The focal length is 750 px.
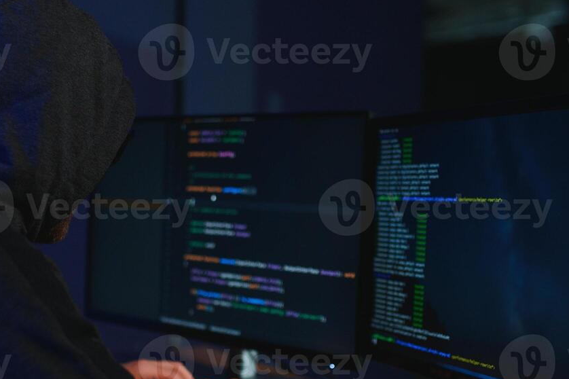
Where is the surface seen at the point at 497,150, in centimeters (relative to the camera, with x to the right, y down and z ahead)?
(31, -6, 114)

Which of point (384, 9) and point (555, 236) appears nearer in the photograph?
point (555, 236)

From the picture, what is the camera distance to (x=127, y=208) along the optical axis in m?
1.71

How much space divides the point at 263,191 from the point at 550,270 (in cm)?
63

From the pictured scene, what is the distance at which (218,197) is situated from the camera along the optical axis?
158 centimetres

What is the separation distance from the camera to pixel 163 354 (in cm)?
204

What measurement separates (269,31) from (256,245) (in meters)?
1.01

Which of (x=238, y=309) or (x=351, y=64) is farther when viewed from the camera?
(x=351, y=64)

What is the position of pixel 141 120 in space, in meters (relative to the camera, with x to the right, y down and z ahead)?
(-0.32, -0.16, 1.68)

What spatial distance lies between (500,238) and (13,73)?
2.34 ft

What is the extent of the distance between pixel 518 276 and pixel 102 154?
61 centimetres

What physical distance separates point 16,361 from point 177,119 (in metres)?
0.97

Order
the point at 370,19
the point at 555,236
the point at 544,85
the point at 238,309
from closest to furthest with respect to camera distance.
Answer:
the point at 555,236 < the point at 238,309 < the point at 370,19 < the point at 544,85

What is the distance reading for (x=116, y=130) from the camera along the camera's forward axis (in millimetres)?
1047

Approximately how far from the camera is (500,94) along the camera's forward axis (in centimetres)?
683

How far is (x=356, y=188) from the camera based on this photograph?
141 cm

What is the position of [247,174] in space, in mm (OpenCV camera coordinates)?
(-77, -30, 1536)

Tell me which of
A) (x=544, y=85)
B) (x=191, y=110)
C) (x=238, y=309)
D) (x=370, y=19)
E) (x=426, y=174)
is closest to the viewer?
(x=426, y=174)

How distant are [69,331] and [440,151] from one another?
0.69 m

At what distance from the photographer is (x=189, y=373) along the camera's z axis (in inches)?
55.1

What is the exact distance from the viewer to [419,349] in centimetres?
125

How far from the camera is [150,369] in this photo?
4.50ft

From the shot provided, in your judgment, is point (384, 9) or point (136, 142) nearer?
point (136, 142)
